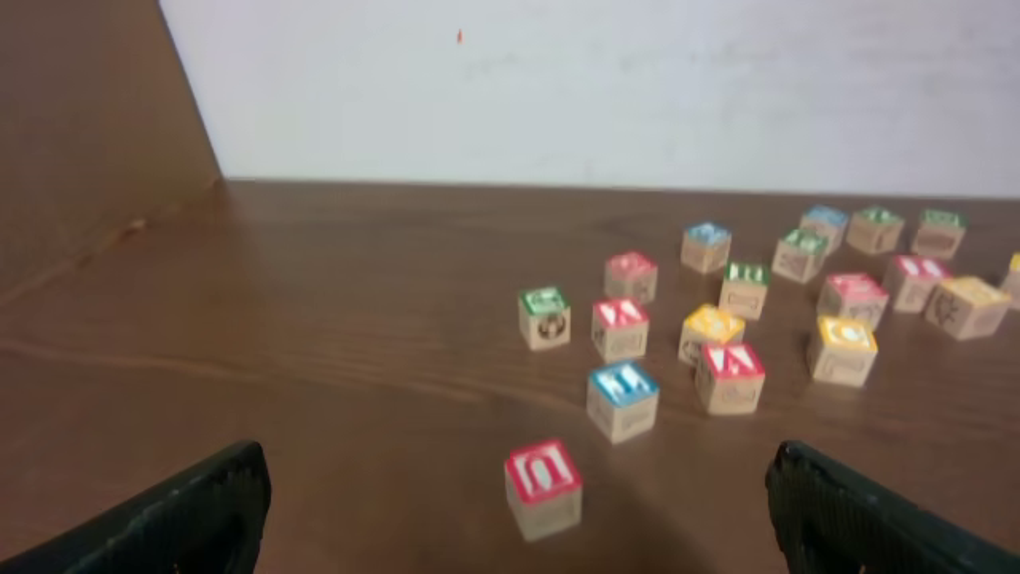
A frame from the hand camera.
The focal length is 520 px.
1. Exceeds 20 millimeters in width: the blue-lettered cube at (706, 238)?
Yes
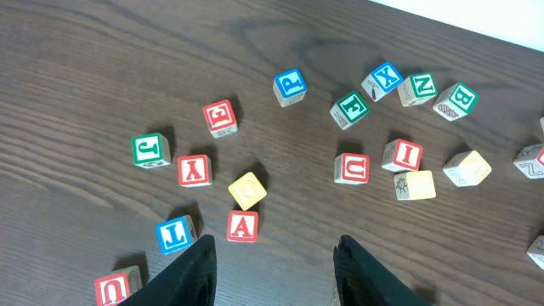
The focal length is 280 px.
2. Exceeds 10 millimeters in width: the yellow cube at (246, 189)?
Yes
